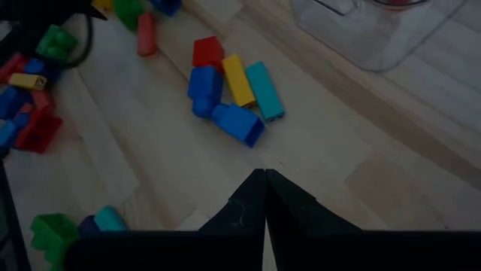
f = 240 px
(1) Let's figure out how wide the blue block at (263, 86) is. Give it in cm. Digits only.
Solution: 2.5
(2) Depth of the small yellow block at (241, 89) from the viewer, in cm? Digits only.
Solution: 29.7
